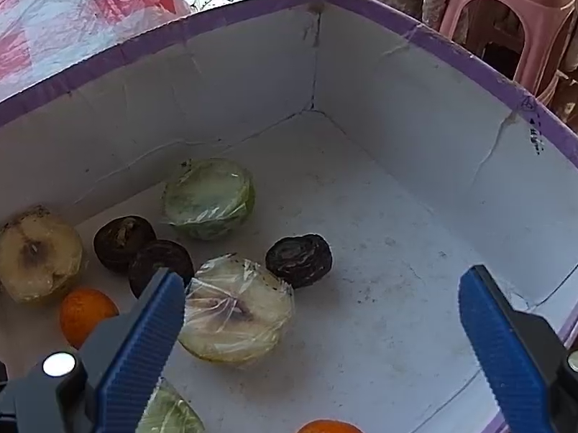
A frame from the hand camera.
Query: Someone meant to say 'the left one' of the dark round fruit @ 118,241 and the dark dried fruit @ 298,261, as the camera sees them, but said 'the right one' by mistake. Which did they intend, the dark dried fruit @ 298,261 or the dark round fruit @ 118,241?
Result: The dark round fruit.
Query: If the arm adds an item to the right end of the row formed by the dark dried fruit @ 298,261 and the dark round fruit @ 118,241, which one does it go next to, the dark dried fruit @ 298,261 or the dark round fruit @ 118,241?
Result: The dark dried fruit.
